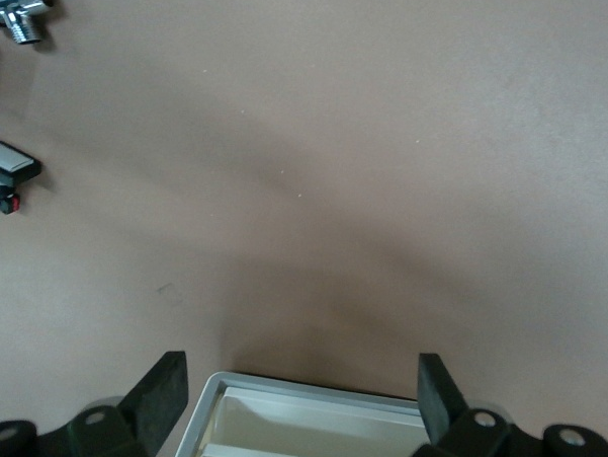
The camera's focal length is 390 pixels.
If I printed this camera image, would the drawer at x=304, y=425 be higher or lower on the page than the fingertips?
lower
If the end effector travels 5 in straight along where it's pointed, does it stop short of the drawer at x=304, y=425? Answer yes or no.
yes
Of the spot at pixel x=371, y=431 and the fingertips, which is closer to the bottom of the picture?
the spot at pixel x=371, y=431
